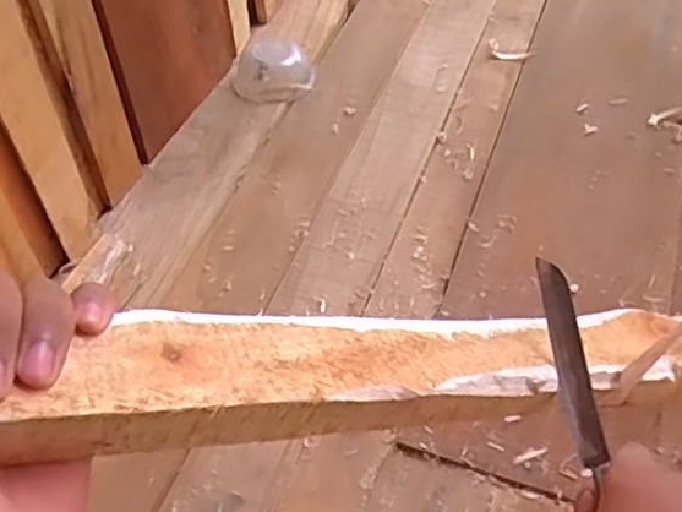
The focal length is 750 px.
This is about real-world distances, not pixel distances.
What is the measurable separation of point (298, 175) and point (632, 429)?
1.343ft

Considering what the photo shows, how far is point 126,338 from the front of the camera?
292mm

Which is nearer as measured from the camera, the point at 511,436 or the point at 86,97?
the point at 511,436

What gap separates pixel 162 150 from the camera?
844mm

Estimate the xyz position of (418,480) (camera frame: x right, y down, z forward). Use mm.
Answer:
(60, 177, 593)

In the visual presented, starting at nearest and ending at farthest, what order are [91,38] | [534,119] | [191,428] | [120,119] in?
[191,428] → [91,38] → [120,119] → [534,119]

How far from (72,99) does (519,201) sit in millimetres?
449

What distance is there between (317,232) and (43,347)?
0.503m

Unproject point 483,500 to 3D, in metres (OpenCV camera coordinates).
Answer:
(0.109, 0.188, 0.583)

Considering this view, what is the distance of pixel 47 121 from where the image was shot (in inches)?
25.39

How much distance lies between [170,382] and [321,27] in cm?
79.8

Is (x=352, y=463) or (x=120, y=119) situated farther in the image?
(x=120, y=119)

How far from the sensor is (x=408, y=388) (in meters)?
0.343

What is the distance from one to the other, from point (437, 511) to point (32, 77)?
477 millimetres

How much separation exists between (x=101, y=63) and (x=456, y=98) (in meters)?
0.408

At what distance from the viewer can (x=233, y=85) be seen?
921mm

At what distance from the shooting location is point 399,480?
594mm

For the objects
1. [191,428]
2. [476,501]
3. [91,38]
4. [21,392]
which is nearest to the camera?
[21,392]

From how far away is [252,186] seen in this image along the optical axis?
2.635ft

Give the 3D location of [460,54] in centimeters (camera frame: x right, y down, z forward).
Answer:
(15.0, -25.3, 94.8)

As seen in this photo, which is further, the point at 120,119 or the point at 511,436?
the point at 120,119

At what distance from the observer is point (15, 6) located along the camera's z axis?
58.5cm

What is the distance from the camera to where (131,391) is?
0.907ft
